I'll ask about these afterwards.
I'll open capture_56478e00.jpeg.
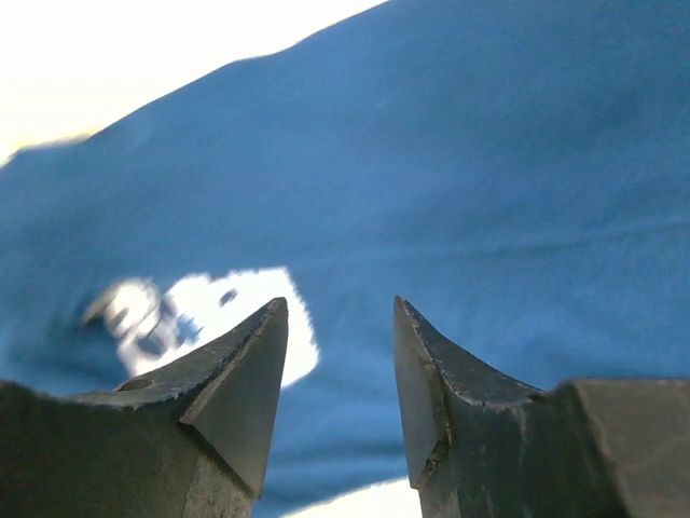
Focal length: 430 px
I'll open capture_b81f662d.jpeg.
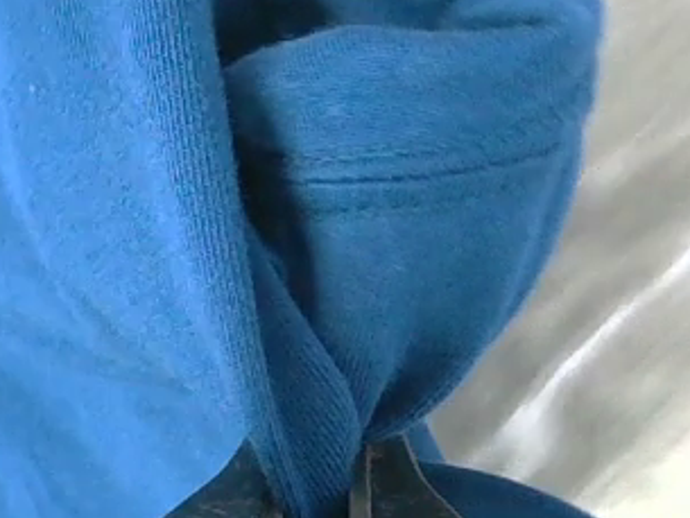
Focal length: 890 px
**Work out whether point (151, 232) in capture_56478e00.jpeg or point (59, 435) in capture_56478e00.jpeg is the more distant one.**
Point (151, 232) in capture_56478e00.jpeg.

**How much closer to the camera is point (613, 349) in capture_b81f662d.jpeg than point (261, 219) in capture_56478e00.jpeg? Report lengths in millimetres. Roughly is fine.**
55mm.

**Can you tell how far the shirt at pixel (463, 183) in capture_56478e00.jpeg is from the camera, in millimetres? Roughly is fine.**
236mm.

